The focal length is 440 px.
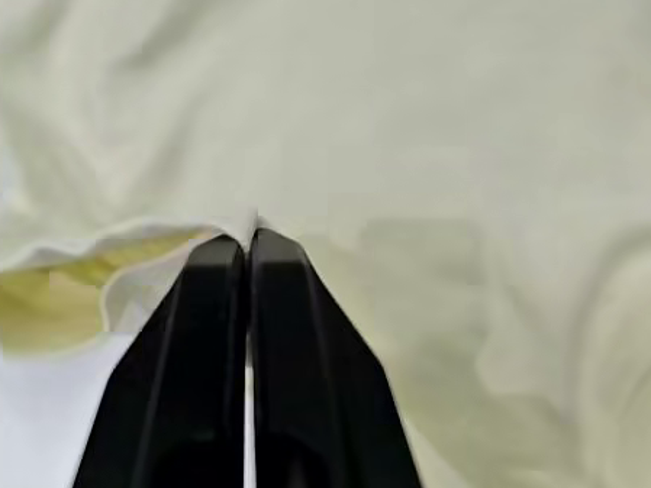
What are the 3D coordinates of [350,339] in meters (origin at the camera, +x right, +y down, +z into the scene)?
(0.004, 0.014, 0.066)

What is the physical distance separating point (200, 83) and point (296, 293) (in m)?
0.144

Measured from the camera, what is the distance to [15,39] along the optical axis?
7.09 inches

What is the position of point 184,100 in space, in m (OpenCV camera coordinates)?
(-0.060, -0.061, 0.180)

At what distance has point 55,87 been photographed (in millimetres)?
178

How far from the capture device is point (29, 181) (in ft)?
0.516

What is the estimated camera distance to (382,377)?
0.063m

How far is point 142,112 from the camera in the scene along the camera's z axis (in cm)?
17.7

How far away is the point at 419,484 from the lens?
0.182 feet

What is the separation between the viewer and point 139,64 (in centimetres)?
18.2

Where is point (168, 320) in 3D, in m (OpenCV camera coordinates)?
(-0.024, 0.012, 0.065)

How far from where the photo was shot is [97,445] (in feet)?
0.181

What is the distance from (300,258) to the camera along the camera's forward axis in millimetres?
79
